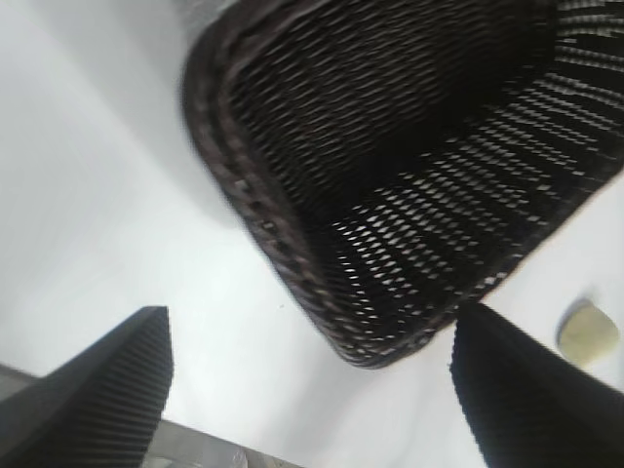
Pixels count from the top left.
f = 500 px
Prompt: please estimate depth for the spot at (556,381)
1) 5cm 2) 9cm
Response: 2

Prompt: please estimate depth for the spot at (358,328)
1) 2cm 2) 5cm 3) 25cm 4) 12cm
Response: 3

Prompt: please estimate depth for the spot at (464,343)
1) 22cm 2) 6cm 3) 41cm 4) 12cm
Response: 4

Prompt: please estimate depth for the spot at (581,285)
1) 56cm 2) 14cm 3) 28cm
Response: 1

